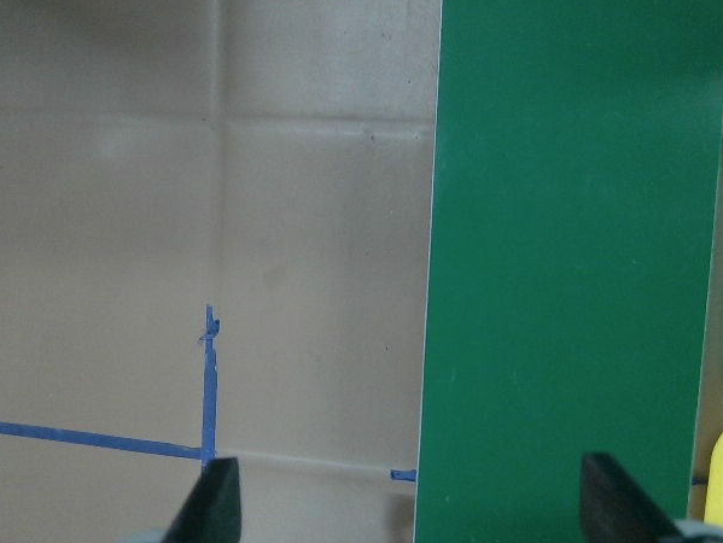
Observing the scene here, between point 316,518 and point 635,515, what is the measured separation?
0.334 meters

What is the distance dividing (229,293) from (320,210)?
3.57 inches

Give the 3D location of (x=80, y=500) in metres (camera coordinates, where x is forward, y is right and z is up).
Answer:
(0.440, -0.220, -0.179)

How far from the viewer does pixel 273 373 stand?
407 mm

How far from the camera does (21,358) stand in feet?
1.440

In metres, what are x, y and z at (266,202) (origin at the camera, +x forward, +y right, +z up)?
(0.397, -0.068, 0.049)

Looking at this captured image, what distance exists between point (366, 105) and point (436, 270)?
13.8 cm

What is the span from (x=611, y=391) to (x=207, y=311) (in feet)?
0.900

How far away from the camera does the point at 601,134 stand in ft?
0.959

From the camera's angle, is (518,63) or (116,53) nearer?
(518,63)

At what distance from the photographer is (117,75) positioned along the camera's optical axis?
40.8 cm

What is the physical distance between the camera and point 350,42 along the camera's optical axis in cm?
37.8

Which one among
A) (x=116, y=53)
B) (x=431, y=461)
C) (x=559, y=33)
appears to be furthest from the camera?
(x=116, y=53)

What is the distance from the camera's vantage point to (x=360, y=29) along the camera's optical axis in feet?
1.235

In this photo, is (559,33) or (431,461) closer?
(559,33)

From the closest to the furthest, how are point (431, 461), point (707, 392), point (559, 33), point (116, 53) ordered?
point (559, 33) → point (431, 461) → point (707, 392) → point (116, 53)

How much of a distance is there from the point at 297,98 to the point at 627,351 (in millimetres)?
265

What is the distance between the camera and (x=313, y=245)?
0.394 m

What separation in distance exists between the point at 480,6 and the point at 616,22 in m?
0.071

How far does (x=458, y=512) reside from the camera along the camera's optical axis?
321mm

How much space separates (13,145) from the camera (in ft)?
1.397

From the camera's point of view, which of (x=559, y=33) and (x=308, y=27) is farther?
(x=308, y=27)

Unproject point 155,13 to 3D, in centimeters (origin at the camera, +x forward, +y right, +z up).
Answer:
(40.0, -14.8, 18.5)
